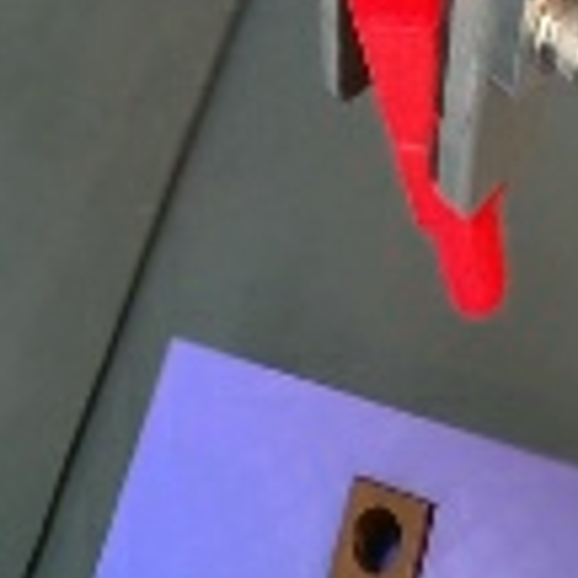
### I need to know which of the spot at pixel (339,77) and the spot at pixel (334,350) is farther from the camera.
spot at pixel (334,350)

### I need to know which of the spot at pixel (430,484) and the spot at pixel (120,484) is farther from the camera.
spot at pixel (120,484)

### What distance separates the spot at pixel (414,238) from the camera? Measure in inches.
16.5

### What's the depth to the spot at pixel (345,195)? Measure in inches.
17.4

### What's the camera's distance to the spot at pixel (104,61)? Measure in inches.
18.3

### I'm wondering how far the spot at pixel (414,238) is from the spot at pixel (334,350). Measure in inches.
2.3

